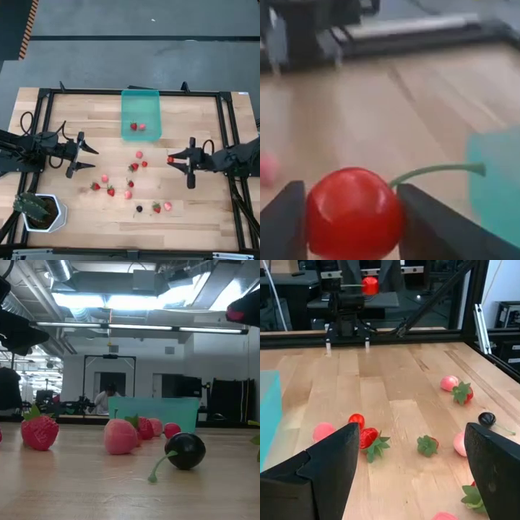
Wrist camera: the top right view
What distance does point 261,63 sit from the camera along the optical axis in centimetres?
63.2

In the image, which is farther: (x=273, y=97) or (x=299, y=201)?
(x=273, y=97)

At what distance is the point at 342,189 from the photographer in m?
0.095

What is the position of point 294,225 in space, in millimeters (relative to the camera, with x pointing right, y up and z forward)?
(-20, -20, 78)

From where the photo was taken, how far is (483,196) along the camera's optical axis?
0.340m

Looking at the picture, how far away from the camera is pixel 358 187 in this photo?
96mm

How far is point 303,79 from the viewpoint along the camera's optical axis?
2.036 feet

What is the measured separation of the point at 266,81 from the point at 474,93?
0.324m

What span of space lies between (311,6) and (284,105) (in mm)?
170

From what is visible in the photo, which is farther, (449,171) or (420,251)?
(449,171)

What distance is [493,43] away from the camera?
2.479 ft

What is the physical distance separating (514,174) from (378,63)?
1.213 feet

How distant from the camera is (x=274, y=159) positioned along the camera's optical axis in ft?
1.295

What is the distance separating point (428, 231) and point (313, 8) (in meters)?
0.397

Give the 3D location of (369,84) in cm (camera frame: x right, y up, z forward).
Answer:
(-3.6, 7.2, 60.6)

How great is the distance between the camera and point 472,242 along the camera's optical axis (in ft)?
0.244

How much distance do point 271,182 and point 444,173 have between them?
7.26 inches

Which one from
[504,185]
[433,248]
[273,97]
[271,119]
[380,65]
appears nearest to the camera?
[433,248]

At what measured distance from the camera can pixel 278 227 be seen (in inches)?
2.94

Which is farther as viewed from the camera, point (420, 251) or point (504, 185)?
point (504, 185)

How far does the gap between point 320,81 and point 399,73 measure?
0.424 ft

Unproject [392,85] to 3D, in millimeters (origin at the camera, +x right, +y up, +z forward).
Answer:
(1, 69, 606)

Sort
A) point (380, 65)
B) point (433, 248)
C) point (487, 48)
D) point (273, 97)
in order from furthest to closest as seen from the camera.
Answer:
1. point (487, 48)
2. point (380, 65)
3. point (273, 97)
4. point (433, 248)
